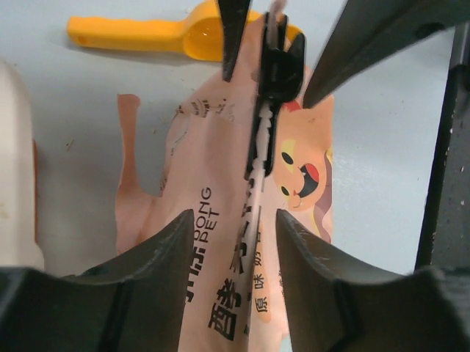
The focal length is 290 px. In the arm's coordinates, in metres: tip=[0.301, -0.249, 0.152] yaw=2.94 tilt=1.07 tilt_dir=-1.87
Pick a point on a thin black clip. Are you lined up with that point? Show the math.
Thin black clip: pixel (281, 67)
Where the gripper would land if it went straight down: (230, 214)
Gap right in the image: about 0.025 m
Gap up in the image: about 0.077 m
Image right, in the arm's axes = (cos(yaw), sin(yaw)) = (cos(2.94), sin(2.94)) = (-0.980, 0.200)
Image up, in the arm's axes = (-sin(yaw), cos(yaw)) = (-0.200, -0.980)
Move = gap right * image right + gap up * image up = 0.025 * (-0.980, 0.200) + 0.077 * (-0.200, -0.980) = (-0.040, -0.070) m
Target = tip + move = (0.301, -0.249) + (-0.040, -0.070) = (0.261, -0.319) m
Distance to move = sqrt((-0.040)^2 + (-0.070)^2) = 0.081 m
Lined up (within 0.02 m)? 0.081 >= 0.02, so no
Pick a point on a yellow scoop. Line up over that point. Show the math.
Yellow scoop: pixel (196, 37)
Where the gripper would land if it went straight down: (230, 214)
Gap right in the image: about -0.019 m
Gap up in the image: about 0.180 m
Image right, in the arm's axes = (cos(yaw), sin(yaw)) = (cos(2.94), sin(2.94)) = (-0.980, 0.200)
Image up, in the arm's axes = (-sin(yaw), cos(yaw)) = (-0.200, -0.980)
Move = gap right * image right + gap up * image up = -0.019 * (-0.980, 0.200) + 0.180 * (-0.200, -0.980) = (-0.017, -0.180) m
Target = tip + move = (0.301, -0.249) + (-0.017, -0.180) = (0.284, -0.429) m
Distance to move = sqrt((-0.017)^2 + (-0.180)^2) = 0.181 m
Lined up to begin with (within 0.02 m)? 0.181 >= 0.02, so no
